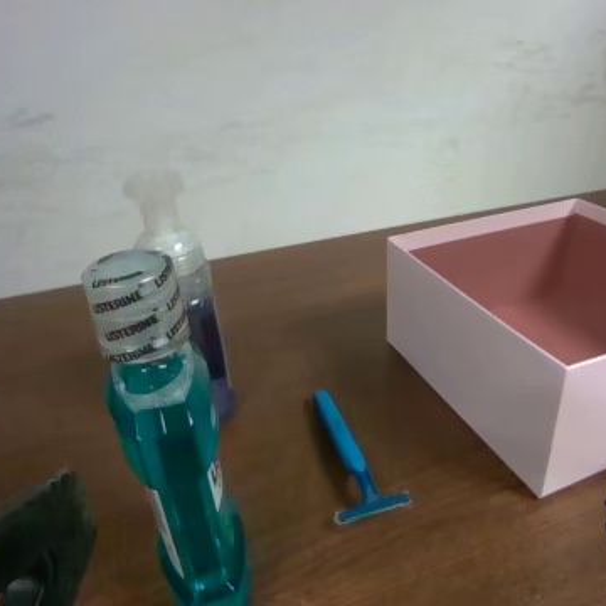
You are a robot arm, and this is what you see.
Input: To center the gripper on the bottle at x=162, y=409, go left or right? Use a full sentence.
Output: Aligning the TCP with the bottle at x=162, y=409 requires a shift to the left.
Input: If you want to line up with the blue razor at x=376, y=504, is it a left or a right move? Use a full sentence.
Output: The blue razor at x=376, y=504 is positioned to the gripper's right.
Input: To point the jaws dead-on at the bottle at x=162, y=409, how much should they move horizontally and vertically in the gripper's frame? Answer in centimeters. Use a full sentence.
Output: To line the gripper up with the bottle at x=162, y=409 in its own frame, it should move 6.7 centimeters left and 4.4 centimeters down.
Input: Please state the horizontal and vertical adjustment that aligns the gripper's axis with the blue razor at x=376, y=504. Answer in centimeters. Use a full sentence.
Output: The in-plane displacement from the gripper axis to the blue razor at x=376, y=504 amounts to 1.1 centimeters right and 16.5 centimeters down.
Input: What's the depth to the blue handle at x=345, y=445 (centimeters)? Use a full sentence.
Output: The blue handle at x=345, y=445 appears at a camera distance of 33.0 centimeters.
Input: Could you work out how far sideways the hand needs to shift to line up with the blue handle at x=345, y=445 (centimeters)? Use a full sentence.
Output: The lateral move that lines the hand up with the blue handle at x=345, y=445 is 0.6 centimeters left.
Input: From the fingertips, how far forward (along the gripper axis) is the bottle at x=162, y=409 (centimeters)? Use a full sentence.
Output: Along the tool axis, the bottle at x=162, y=409 sits beyond the tool tip by 8.2 centimeters.
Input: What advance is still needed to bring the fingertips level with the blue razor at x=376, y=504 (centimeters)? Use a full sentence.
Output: The gripper's remaining advance to be level with the blue razor at x=376, y=504 is 15.6 centimeters.
